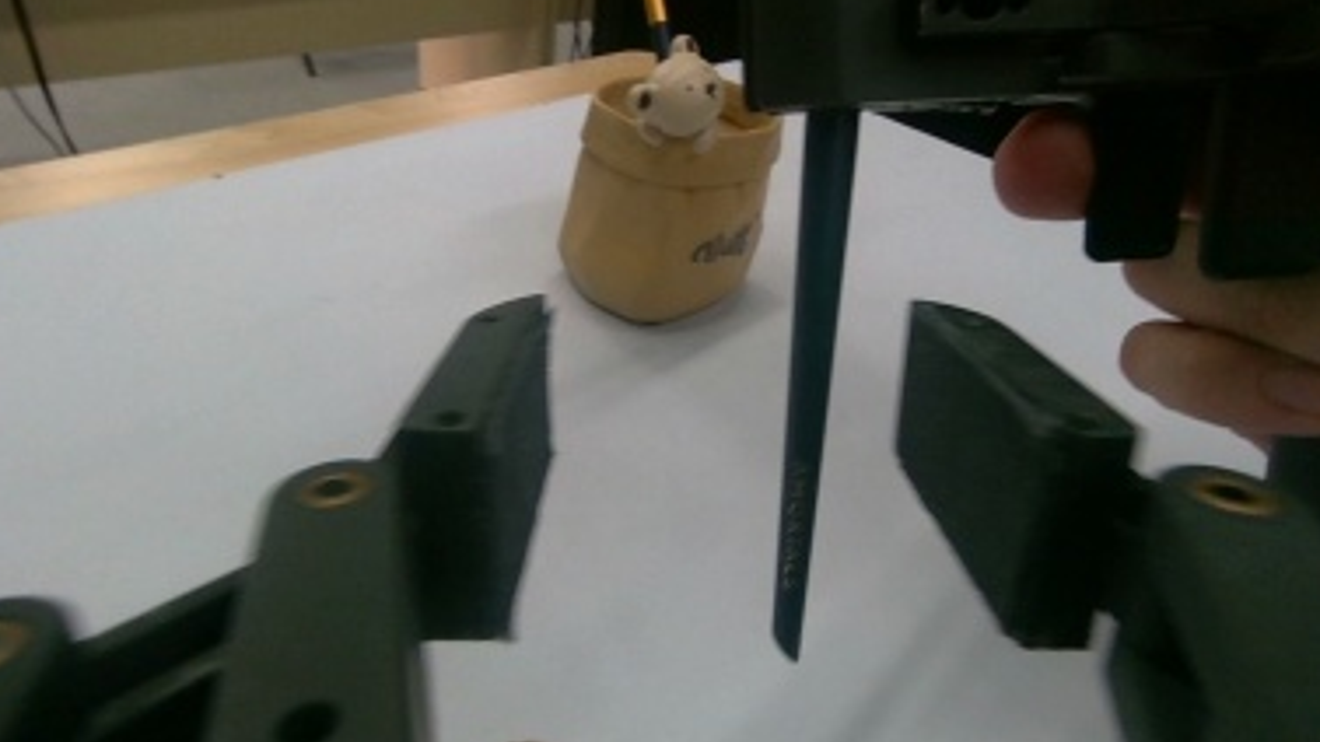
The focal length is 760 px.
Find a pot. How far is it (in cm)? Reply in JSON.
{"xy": [670, 215], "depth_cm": 27.2}
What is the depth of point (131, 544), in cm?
19.5
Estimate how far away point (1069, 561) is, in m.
0.07
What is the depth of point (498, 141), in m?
0.42
